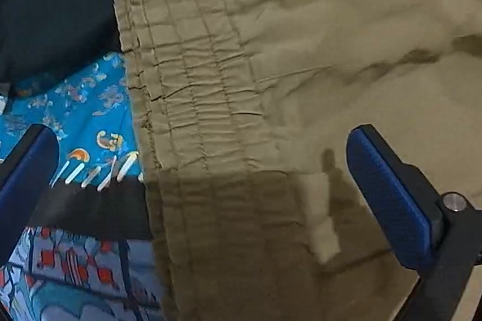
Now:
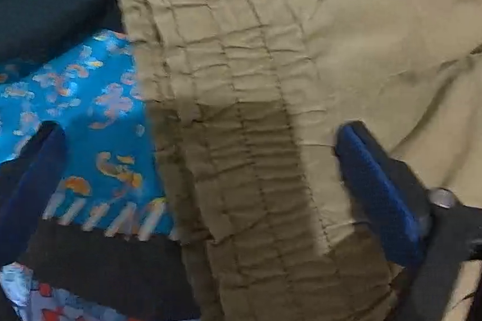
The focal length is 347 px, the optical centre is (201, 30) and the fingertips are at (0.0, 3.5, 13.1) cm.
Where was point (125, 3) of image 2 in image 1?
[121, 25]
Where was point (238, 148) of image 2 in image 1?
[189, 115]
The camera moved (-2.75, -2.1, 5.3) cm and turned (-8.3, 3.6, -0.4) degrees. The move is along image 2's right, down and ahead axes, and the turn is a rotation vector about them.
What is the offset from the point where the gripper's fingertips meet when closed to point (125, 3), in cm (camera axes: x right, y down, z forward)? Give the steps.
In image 1: (121, 25)
Lens distortion: small
Without the rotation = (121, 25) rotated by (8.3, -3.6, 0.4) degrees = (97, -27)
Parallax in y = -27 − 3 = -30 px
Pixels from centre = -27 − 30 = -57 px
Depth = (focal length × move down − pixels from centre × move ahead) ÷ parallax = (347 × (-2.1) − (-57) × 5.3) ÷ (-30) = (-728.7 − (-302.1)) ÷ (-30) = -426.6 ÷ (-30) = 14.2 cm
Right of the camera = (x − centre x) × depth ÷ focal length = (125 − 201) × 14.2 ÷ 347 = -3.1 cm
Down from the camera = (y − centre y) × depth ÷ focal length = (3 − 30) × 14.2 ÷ 347 = -1.1 cm
From the fingertips = (right, down, depth) − fingertips = (-3.1, -1.1, 14.2) − (0.0, 3.5, 13.1) = (-3.1, -4.6, 1.1) cm
If I closed now, would that point be between the fingertips? no
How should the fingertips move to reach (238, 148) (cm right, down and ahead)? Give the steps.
In image 1: (189, 115)
Lens distortion: small
Without the rotation = (189, 115) rotated by (8.3, -3.6, 0.4) degrees = (167, 63)
Parallax in y = 63 − 148 = -85 px
Pixels from centre = 63 − 30 = 33 px
Depth = (focal length × move down − pixels from centre × move ahead) ÷ parallax = (347 × (-2.1) − 33 × 5.3) ÷ (-85) = (-728.7 − 174.9) ÷ (-85) = -903.6 ÷ (-85) = 10.6 cm
Right of the camera ≈ 1.2 cm
Down from the camera ≈ 3.8 cm
From the fingertips = (right, down, depth) − fingertips = (1.2, 3.8, 10.6) − (0.0, 3.5, 13.1) = (1.2, 0.3, -2.5) cm
If I closed now, would that point be between the fingertips? yes
